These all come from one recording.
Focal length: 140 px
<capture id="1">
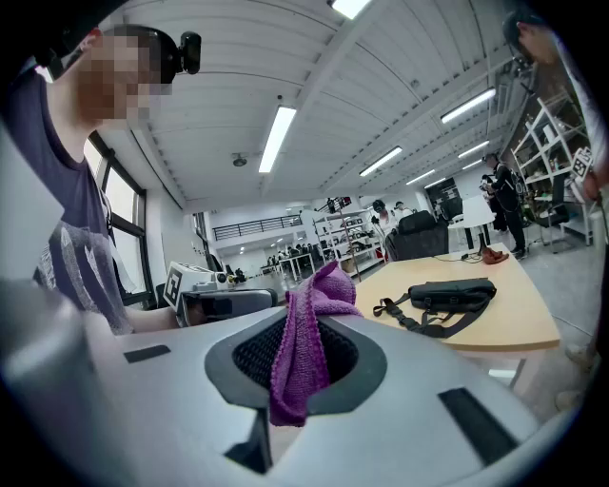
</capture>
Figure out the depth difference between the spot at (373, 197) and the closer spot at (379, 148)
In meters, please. 2.19
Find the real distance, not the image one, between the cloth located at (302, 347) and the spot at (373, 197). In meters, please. 5.52
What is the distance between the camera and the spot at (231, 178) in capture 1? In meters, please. 2.66
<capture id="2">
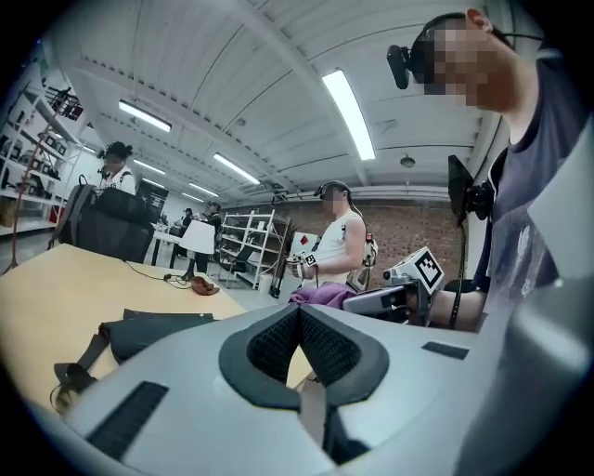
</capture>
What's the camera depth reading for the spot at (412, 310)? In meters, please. 0.17
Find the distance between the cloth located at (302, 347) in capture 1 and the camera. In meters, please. 0.08
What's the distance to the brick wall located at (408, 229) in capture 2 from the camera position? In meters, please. 2.20
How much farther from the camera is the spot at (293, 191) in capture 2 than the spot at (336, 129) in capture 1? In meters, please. 1.67
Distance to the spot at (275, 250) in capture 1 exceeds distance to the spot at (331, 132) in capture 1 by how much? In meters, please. 2.34
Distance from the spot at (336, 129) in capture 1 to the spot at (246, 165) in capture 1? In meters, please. 1.76
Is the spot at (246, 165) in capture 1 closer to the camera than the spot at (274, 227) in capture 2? Yes
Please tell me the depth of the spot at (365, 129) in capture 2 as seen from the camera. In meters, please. 1.25
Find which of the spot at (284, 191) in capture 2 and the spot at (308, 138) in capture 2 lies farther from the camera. spot at (284, 191) in capture 2
